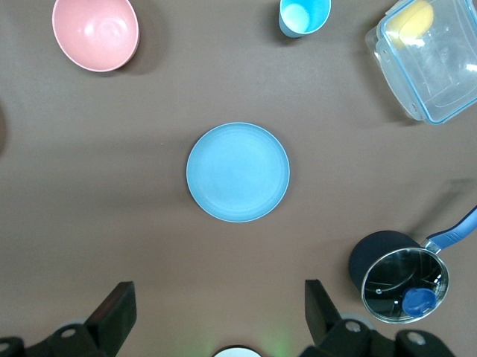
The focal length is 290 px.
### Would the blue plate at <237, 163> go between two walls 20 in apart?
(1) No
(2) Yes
2

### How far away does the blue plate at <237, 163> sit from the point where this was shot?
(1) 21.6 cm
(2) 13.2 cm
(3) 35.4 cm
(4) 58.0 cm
4

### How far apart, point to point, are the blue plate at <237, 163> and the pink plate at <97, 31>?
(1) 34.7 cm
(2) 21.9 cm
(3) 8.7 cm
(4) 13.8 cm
1

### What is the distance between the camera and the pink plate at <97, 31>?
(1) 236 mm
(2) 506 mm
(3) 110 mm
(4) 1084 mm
2

